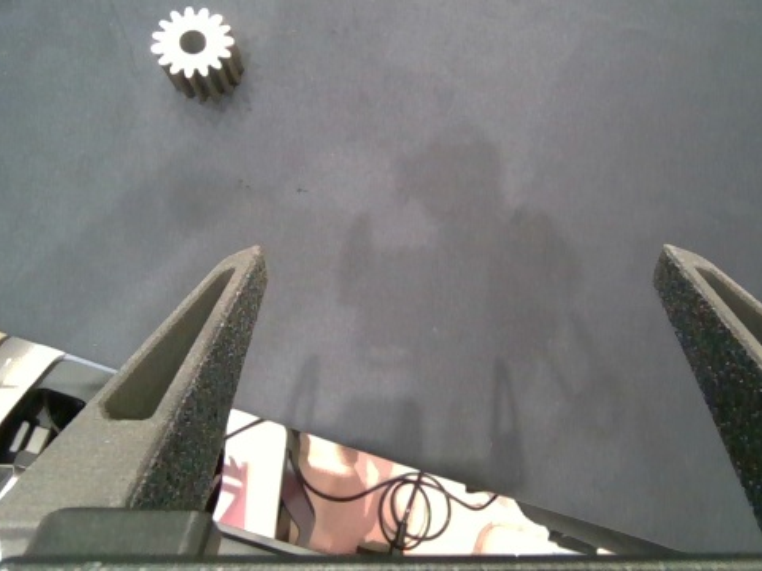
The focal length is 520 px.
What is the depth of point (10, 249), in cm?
27.2
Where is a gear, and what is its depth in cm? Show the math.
Pixel: (196, 49)
Edges: (167, 75), (229, 31)
Span in the image = √((229 − 167)² + (75 − 31)²) = 76 px
Actual span ≈ 4.1 cm
Distance = focal length × actual span ÷ span in the image = 520 × 4.1 ÷ 76 = 28.1 cm
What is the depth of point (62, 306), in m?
0.270
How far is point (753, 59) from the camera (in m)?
0.331
